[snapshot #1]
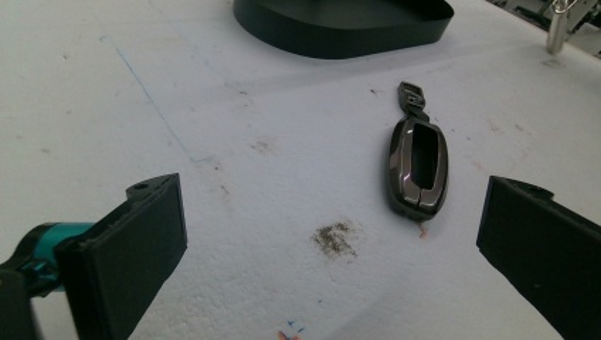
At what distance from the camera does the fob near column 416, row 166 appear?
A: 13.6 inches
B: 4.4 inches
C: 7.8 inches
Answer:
C
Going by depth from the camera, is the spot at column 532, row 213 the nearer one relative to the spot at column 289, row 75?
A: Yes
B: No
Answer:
A
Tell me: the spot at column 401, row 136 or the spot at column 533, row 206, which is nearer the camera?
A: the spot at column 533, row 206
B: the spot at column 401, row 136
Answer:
A
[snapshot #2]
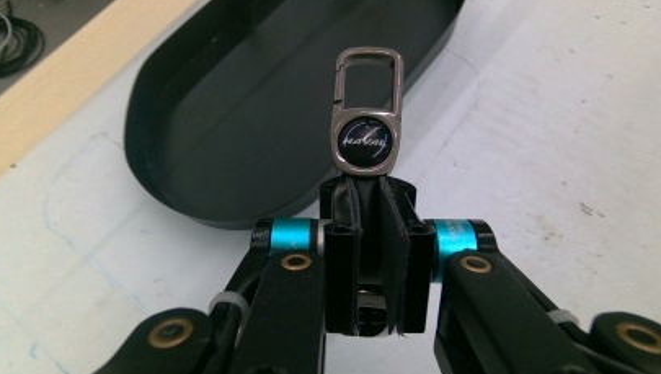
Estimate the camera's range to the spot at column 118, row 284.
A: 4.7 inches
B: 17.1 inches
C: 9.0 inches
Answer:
C
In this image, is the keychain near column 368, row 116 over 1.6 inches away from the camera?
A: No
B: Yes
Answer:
B
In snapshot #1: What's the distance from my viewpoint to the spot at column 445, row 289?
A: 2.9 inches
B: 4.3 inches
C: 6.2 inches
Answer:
C
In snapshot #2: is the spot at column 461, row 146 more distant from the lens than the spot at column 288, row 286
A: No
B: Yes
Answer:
B
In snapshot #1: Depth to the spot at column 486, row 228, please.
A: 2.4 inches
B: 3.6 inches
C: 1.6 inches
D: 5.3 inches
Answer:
B
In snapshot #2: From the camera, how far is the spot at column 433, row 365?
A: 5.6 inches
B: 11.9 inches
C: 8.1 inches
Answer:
C
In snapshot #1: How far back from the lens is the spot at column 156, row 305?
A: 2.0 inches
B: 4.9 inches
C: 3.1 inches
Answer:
B
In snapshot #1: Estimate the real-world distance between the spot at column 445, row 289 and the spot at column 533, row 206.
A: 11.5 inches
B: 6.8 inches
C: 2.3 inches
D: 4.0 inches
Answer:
D
